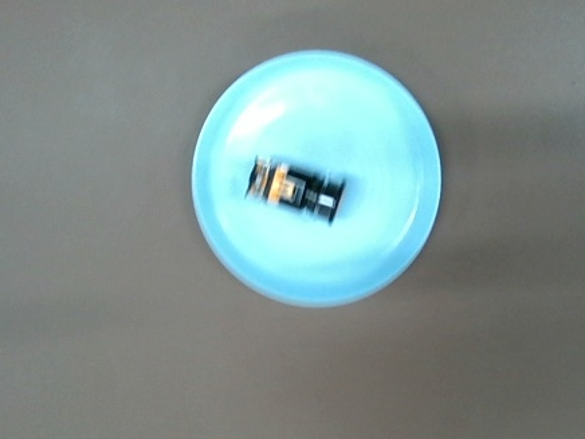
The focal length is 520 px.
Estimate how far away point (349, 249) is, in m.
0.418
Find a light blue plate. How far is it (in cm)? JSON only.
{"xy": [322, 112], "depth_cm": 38.5}
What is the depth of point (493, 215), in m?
0.414
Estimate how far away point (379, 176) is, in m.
0.399
